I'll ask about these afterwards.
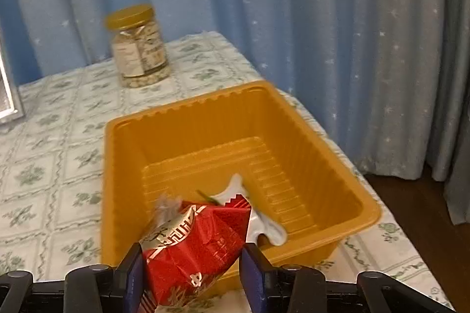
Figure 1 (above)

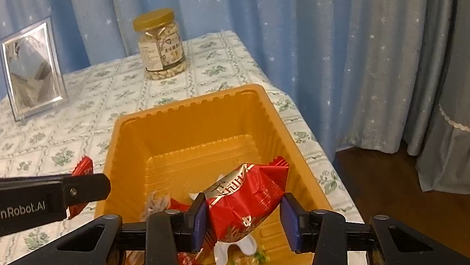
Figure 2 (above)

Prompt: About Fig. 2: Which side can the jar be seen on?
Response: Left.

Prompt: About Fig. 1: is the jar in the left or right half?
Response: Left.

